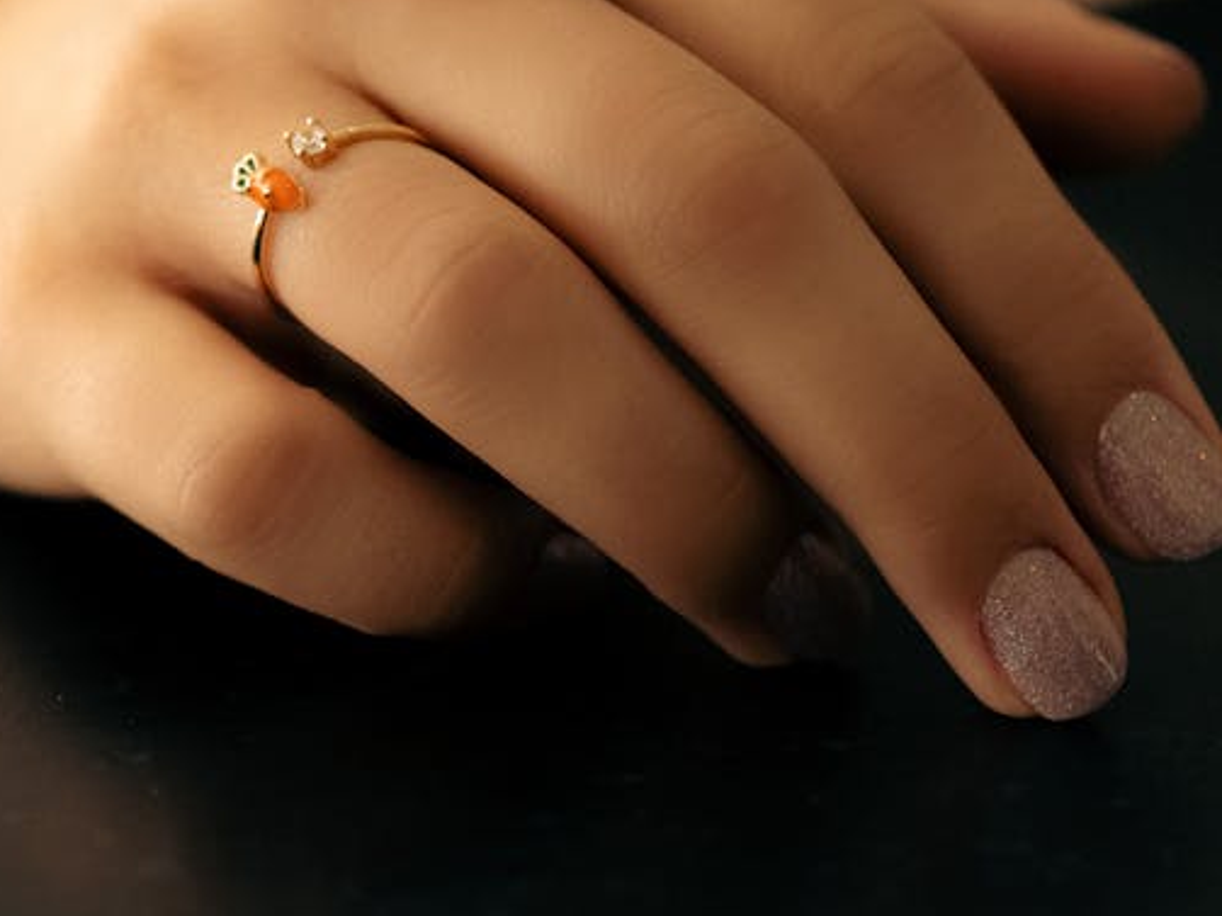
The estimated distance from the point at <329, 657> to the ring located at <295, 190> is 1.7 in.
Relative to the camera, the ring located at <295, 190> sits at a depth of 15.3 in.
The depth of the point at <975, 229> is 15.0 in.
In this image, the depth of the point at <312, 484> is roughly 14.9 in.
Straight-line distance, the point at <312, 484> to the point at <975, 229>: 2.5 in.
The point at <329, 657> lies at roughly 15.2 in from the camera.
Relative to the camera, the point at <909, 74> sits at a depth of 15.3 in.
